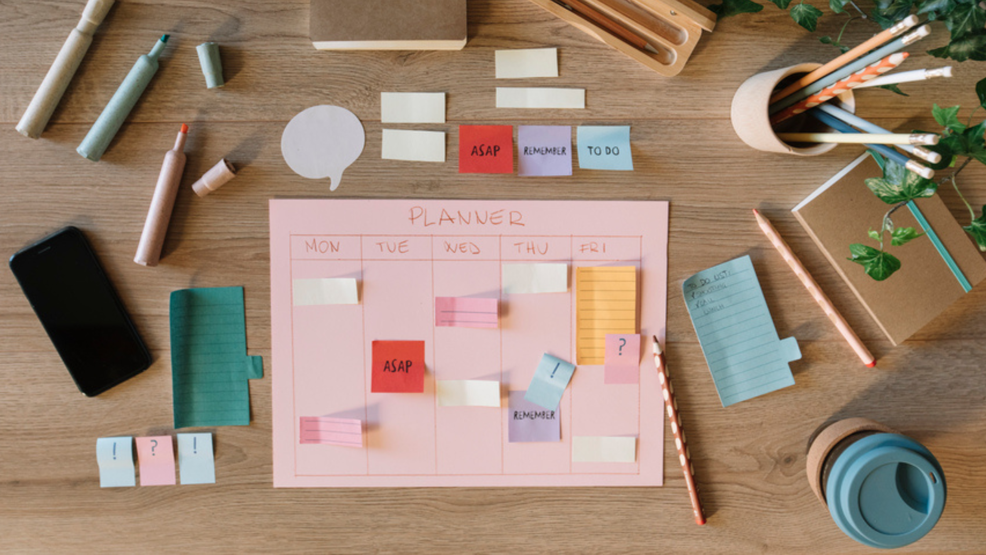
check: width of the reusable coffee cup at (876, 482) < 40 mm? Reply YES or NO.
NO
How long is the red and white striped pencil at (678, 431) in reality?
It measures roughly 168 mm.
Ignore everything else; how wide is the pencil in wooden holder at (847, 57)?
Around 6 mm across.
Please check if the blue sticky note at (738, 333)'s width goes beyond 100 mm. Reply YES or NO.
NO
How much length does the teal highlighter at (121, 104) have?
Estimated 123 mm.
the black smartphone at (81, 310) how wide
That'd be about 68 mm.
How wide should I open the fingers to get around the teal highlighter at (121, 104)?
About 19 mm.
